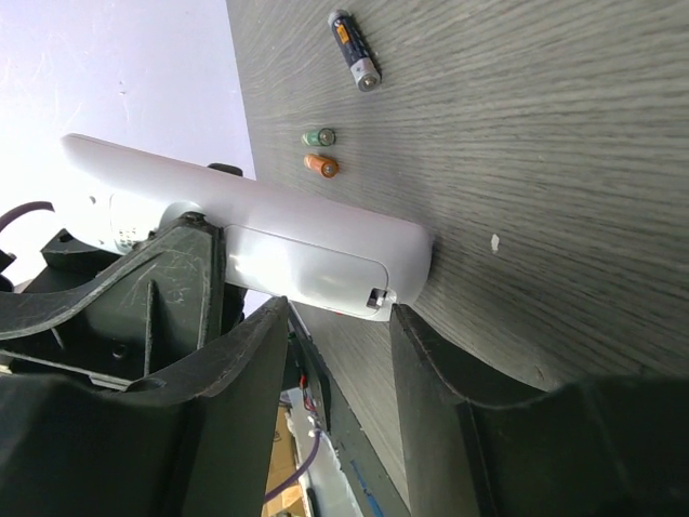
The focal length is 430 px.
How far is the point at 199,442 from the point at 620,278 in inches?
3.25

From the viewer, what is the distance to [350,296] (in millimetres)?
149

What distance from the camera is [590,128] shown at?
84 mm

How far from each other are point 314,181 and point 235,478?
0.250 meters

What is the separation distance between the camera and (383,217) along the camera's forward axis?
0.499 ft

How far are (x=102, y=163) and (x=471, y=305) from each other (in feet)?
0.436

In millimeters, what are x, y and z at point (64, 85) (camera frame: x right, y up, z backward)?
(-398, 245, -596)

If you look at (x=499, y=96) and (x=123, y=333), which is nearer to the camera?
(x=499, y=96)

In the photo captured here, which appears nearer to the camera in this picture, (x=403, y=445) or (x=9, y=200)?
(x=403, y=445)

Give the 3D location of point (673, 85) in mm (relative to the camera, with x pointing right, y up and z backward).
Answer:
(53, 28, -68)

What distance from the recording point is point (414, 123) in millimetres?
150

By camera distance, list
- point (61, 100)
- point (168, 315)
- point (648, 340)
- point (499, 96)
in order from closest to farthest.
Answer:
point (648, 340)
point (499, 96)
point (168, 315)
point (61, 100)

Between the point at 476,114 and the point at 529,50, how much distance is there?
0.080ft

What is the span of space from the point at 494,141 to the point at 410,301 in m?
0.066

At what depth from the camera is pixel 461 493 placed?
0.220 ft

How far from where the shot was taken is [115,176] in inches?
5.59

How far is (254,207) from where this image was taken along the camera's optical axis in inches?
5.67

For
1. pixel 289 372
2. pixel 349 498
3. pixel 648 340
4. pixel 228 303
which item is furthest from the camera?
pixel 289 372

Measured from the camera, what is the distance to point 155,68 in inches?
24.47

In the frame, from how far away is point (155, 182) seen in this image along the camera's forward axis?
0.142 metres

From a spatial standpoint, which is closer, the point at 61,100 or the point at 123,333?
the point at 123,333

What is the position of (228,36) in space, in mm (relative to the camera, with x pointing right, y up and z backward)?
(-175, 337, -637)
